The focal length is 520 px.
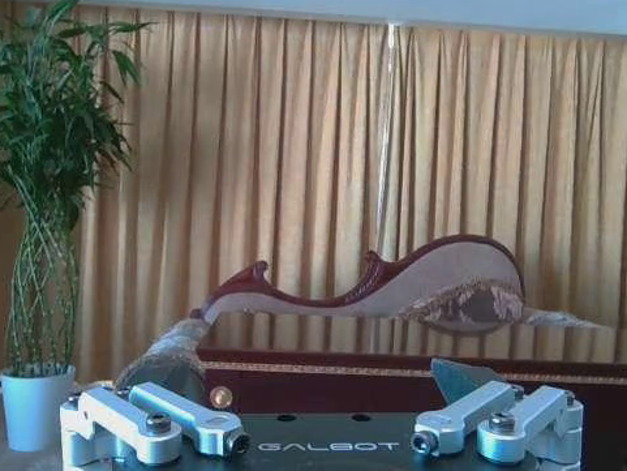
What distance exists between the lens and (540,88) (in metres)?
3.333

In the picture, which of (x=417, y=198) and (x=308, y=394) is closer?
(x=308, y=394)

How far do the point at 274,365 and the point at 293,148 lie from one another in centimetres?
228.8

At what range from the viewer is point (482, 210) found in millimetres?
3294

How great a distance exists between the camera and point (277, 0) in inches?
107.90

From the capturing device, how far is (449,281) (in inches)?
101.96

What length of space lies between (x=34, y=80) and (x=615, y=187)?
3.374 m

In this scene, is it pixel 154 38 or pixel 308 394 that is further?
pixel 154 38

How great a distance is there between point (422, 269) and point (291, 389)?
1.755 meters

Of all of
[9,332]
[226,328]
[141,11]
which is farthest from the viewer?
[141,11]

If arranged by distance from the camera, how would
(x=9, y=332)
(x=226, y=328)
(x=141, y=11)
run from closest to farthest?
(x=226, y=328), (x=9, y=332), (x=141, y=11)

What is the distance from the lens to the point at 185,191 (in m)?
3.094

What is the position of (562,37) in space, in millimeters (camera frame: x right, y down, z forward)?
(1570, -1252, 3355)

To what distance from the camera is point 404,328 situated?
1307mm

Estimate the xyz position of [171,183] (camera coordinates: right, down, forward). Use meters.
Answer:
(-0.862, -0.316, 3.084)

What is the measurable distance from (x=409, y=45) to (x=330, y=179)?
97.6 cm

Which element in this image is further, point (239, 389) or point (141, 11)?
point (141, 11)

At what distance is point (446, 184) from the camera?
3275mm

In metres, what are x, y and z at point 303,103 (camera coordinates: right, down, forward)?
(-0.067, -0.800, 3.154)

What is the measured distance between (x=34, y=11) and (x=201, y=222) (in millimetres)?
1427

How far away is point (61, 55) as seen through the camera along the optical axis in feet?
7.932

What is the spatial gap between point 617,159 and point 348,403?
3090 millimetres

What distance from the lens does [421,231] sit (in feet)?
10.718
